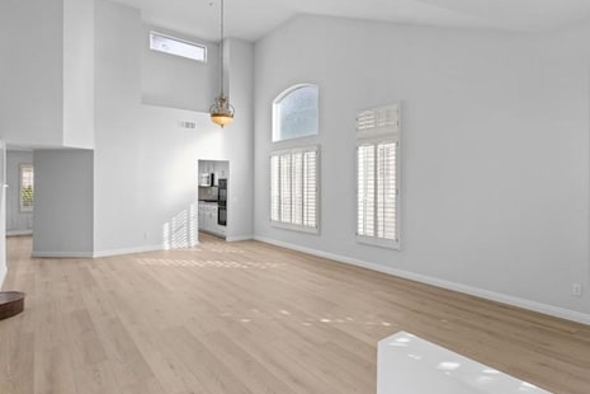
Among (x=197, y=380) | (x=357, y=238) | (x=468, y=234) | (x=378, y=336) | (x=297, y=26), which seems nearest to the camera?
(x=197, y=380)

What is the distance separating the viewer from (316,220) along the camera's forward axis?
7.53 meters

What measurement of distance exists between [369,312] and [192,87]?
723cm

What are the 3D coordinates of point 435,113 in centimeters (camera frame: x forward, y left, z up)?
(523, -195, 115)

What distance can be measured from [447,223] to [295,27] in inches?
208

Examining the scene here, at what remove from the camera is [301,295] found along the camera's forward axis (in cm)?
505

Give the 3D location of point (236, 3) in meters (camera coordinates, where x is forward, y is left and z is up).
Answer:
(7.57, 1.08, 3.70)

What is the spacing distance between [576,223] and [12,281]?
24.3 feet

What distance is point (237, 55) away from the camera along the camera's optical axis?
955 centimetres

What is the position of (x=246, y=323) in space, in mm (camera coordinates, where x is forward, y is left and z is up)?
(4113, 469, -1277)

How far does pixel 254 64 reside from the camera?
9.75 meters

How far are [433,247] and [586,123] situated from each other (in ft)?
7.91

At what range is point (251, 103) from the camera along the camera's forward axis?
384 inches

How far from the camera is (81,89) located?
285 inches

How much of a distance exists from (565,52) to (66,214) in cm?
833

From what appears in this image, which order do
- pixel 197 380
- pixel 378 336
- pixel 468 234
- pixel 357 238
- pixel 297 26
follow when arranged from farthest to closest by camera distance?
1. pixel 297 26
2. pixel 357 238
3. pixel 468 234
4. pixel 378 336
5. pixel 197 380

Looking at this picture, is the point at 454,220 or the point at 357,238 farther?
the point at 357,238

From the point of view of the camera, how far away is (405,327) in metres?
3.91

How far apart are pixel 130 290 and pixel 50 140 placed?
3074 mm

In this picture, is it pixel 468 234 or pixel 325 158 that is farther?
pixel 325 158

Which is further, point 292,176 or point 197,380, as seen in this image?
point 292,176

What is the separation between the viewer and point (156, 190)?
853 cm

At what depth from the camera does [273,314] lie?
4362 mm
